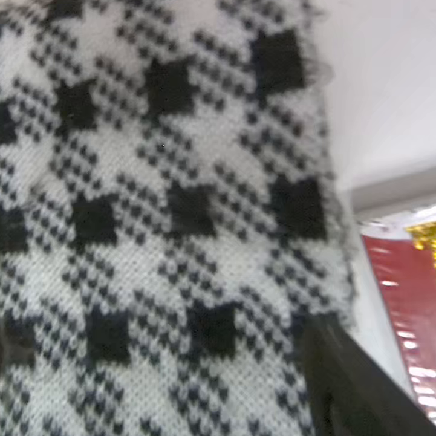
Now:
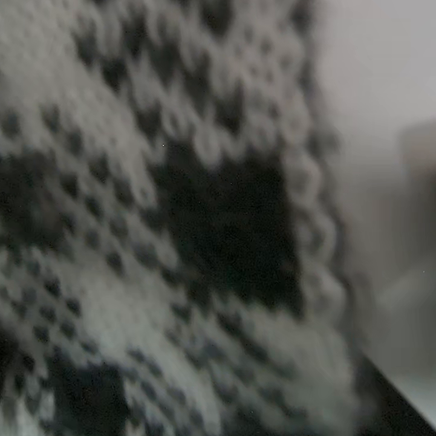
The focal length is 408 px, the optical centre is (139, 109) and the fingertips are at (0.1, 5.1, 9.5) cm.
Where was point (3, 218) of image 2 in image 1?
[174, 220]
